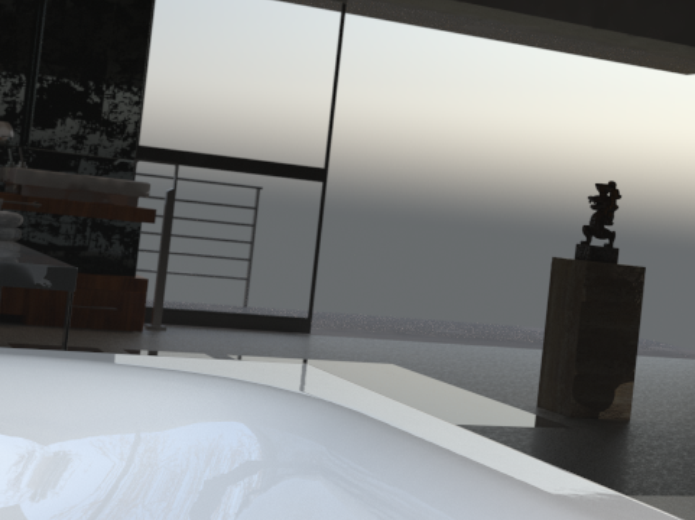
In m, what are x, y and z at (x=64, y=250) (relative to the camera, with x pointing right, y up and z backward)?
(-0.72, 0.03, -3.32)

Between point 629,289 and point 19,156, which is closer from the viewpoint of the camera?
point 19,156

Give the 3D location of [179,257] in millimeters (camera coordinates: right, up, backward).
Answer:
(-442, 7, -3435)

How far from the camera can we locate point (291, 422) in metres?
1.85

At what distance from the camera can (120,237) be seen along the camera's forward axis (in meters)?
3.37

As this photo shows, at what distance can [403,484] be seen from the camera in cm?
151

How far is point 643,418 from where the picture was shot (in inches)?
158

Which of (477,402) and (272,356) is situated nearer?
(272,356)

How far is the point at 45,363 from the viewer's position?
6.67 feet

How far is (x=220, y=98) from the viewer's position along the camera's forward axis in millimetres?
3444

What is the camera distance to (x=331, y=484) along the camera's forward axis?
1.67m

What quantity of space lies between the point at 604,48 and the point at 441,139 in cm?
63

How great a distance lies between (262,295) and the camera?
353cm

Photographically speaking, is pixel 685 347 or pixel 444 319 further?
pixel 685 347

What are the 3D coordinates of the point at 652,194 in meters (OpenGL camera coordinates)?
(0.96, 0.21, -3.98)

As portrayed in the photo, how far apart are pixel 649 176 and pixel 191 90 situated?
1.48 metres

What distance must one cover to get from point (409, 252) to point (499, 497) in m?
2.33

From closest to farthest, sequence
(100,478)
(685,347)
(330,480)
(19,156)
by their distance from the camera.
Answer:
(330,480) → (100,478) → (19,156) → (685,347)

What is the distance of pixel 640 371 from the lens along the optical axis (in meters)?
4.00

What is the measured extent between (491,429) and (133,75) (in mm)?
1468

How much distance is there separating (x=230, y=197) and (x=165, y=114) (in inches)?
11.0

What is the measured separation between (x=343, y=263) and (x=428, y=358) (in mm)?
389

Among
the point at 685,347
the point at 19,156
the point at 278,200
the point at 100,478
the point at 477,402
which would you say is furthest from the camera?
the point at 685,347
